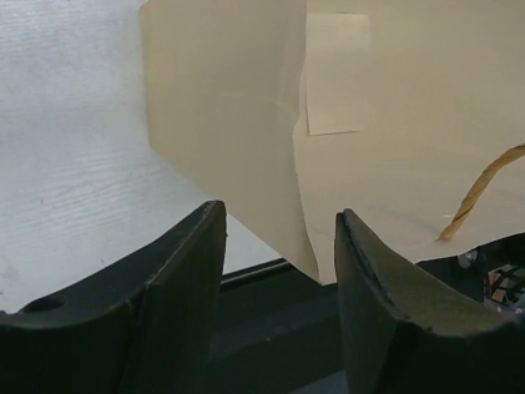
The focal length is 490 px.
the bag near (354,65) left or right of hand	right
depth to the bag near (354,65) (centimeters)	40.4
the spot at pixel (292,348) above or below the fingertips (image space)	below
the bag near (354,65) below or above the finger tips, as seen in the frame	above
